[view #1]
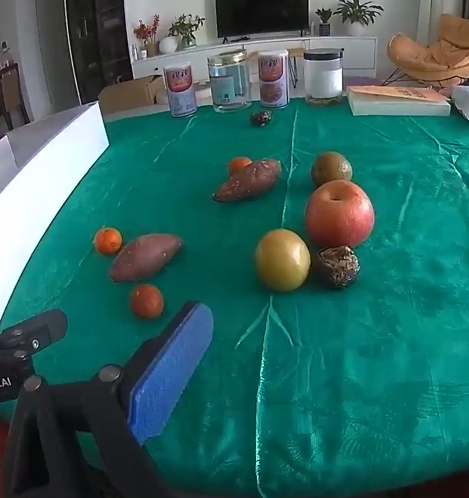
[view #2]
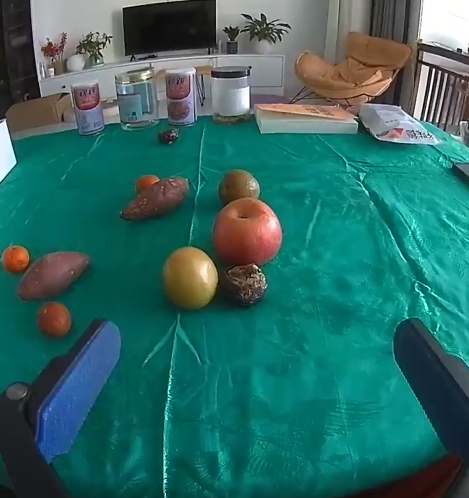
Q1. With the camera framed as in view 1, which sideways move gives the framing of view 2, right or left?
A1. Right

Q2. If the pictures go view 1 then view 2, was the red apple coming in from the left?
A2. No

